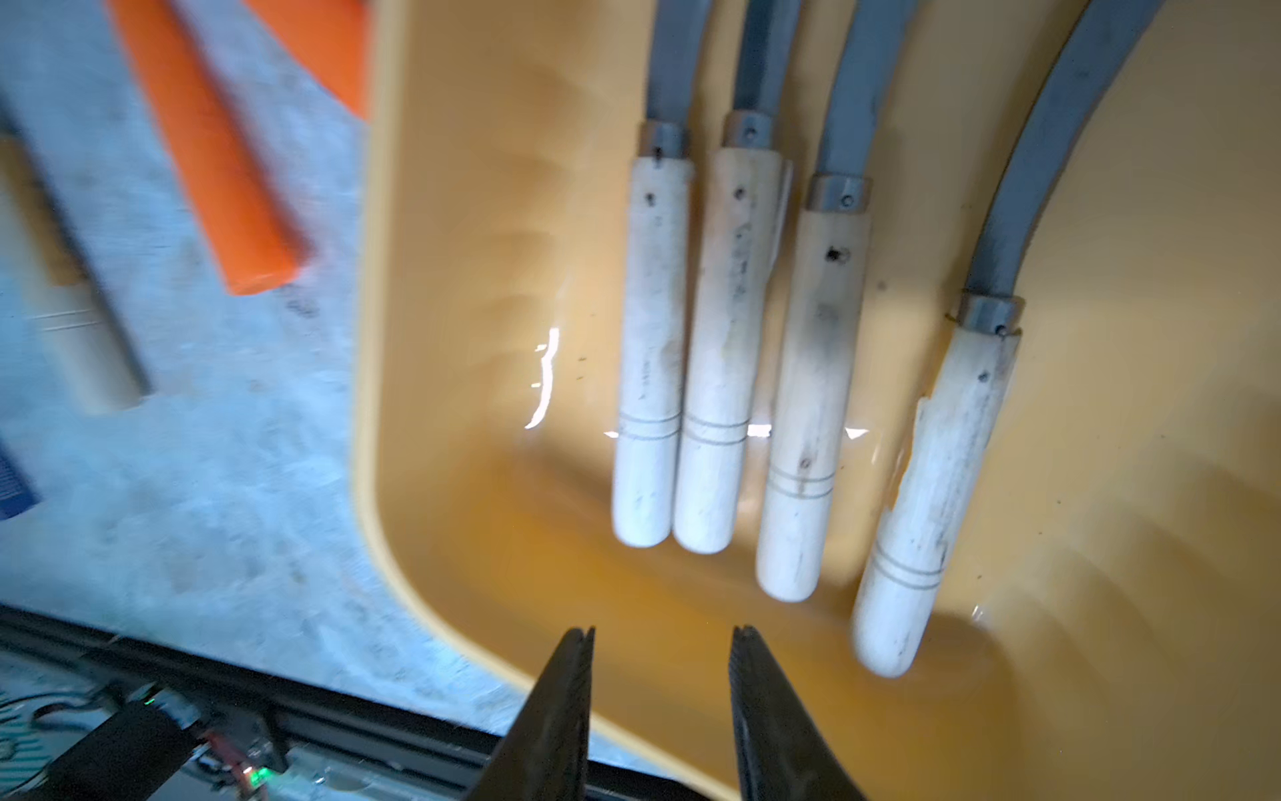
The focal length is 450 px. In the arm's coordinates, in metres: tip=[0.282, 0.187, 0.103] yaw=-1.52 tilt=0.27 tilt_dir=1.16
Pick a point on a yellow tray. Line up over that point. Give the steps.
Yellow tray: pixel (1091, 679)
Where the gripper would land: (701, 481)
Error right in the image: about 0.131 m
Error up in the image: about -0.052 m
Image right, in the arm's axes = (cos(yaw), sin(yaw)) = (cos(-1.52), sin(-1.52)) = (0.051, -0.999)
Image up, in the arm's axes = (-sin(yaw), cos(yaw)) = (0.999, 0.051)
Move = error right * image right + error up * image up = 0.131 * (0.051, -0.999) + (-0.052) * (0.999, 0.051) = (-0.045, -0.134) m
Target = tip + move = (0.282, 0.187) + (-0.045, -0.134) = (0.237, 0.053) m
Length of the move = sqrt((-0.045)^2 + (-0.134)^2) = 0.141 m
Lined up already (within 0.02 m)? 0.141 >= 0.02, so no
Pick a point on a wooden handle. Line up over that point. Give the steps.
Wooden handle: pixel (923, 515)
Where the gripper would land: (701, 481)
Error right in the image: about 0.073 m
Error up in the image: about -0.005 m
Image right, in the arm's axes = (cos(yaw), sin(yaw)) = (cos(-1.52), sin(-1.52)) = (0.051, -0.999)
Image up, in the arm's axes = (-sin(yaw), cos(yaw)) = (0.999, 0.051)
Move = error right * image right + error up * image up = 0.073 * (0.051, -0.999) + (-0.005) * (0.999, 0.051) = (-0.001, -0.073) m
Target = tip + move = (0.282, 0.187) + (-0.001, -0.073) = (0.281, 0.114) m
Length of the move = sqrt((-0.001)^2 + (-0.073)^2) = 0.073 m
Lined up already (within 0.02 m)? 0.073 >= 0.02, so no
